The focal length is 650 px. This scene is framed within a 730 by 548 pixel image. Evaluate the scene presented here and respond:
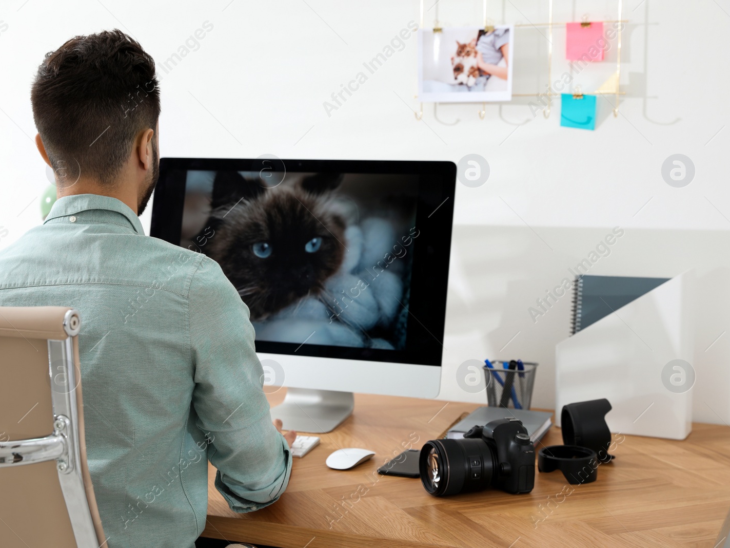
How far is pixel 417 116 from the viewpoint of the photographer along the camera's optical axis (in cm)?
157

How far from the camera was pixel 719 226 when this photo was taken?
1.38 metres

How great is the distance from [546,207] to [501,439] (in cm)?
68

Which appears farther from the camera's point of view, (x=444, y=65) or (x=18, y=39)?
(x=18, y=39)

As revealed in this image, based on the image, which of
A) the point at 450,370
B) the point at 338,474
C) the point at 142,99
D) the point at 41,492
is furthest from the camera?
the point at 450,370

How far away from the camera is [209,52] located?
172 centimetres

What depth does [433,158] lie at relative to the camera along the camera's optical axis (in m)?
1.57

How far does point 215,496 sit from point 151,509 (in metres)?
0.18

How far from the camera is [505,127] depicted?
4.94 ft

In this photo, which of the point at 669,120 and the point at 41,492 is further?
the point at 669,120

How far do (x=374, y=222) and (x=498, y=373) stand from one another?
1.40 ft

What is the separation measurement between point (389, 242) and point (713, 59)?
0.81m

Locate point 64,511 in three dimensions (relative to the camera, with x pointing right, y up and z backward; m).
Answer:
(-0.31, -0.25, -0.67)

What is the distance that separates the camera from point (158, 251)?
804 millimetres

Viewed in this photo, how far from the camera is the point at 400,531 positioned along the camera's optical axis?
2.83 feet

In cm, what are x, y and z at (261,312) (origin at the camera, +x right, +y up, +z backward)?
(-20, -8, -128)

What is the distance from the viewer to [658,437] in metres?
1.25

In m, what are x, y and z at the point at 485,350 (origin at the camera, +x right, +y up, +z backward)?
(0.29, -0.19, -1.57)

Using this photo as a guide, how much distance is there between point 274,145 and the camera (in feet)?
5.55

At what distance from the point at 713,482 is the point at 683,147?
28.2 inches

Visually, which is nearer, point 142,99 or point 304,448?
point 142,99

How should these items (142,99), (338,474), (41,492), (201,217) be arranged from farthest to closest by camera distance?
(201,217) → (338,474) → (142,99) → (41,492)

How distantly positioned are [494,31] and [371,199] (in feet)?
1.78
